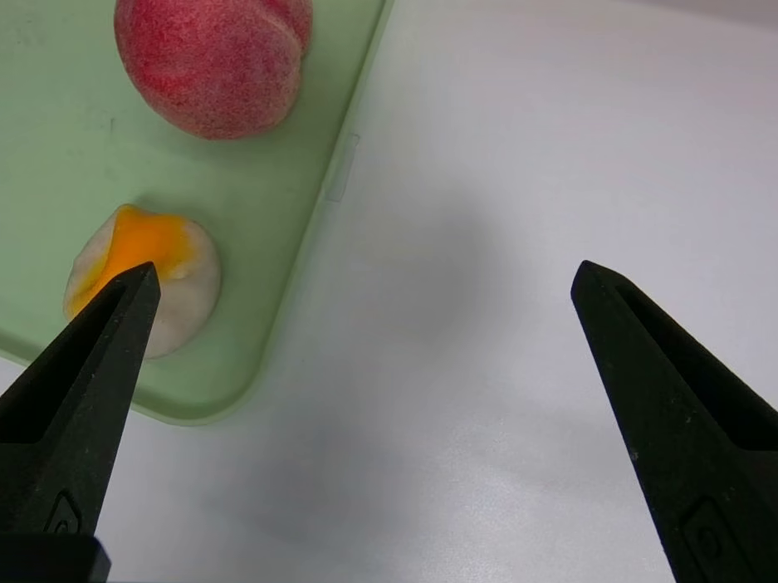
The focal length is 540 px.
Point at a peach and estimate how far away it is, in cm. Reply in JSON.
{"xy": [211, 51], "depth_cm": 17.5}
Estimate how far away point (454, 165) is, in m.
0.226
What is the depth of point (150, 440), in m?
0.234
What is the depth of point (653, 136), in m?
0.216
